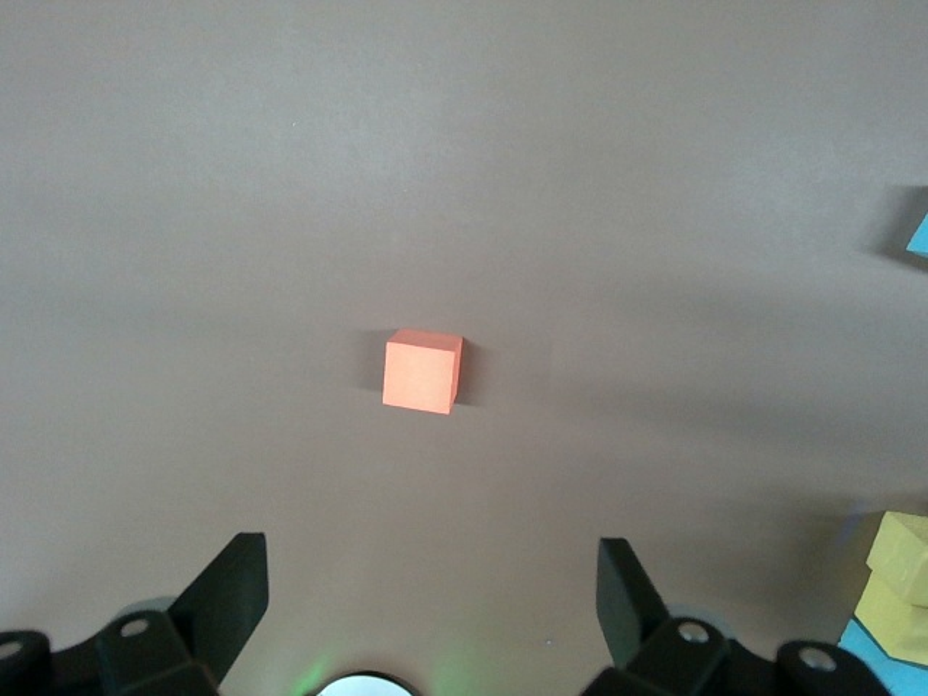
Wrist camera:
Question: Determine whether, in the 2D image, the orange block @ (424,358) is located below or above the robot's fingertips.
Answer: above

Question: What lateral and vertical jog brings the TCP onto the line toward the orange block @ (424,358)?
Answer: 3.0 cm to the left and 2.8 cm up

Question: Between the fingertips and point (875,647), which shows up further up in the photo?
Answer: the fingertips

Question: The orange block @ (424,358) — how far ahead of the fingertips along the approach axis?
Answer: 34.1 cm

